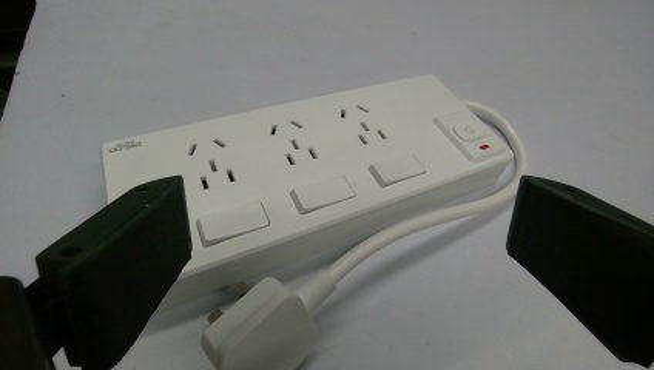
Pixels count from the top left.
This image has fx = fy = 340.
### I need the 3D location of the plug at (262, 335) in the camera's coordinate frame (x forward, y left, z up). What is it in cm?
(11.4, 2.1, -5.2)

### What are the camera-frame x, y, z coordinates of the switch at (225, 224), in cm? The axes are x forward, y left, z up.
(14.7, 4.4, -1.8)

### so where's the power strip relative to the camera? x, y, z please, in cm, axes x forward, y left, z up.
(17.1, 0.8, 0.6)

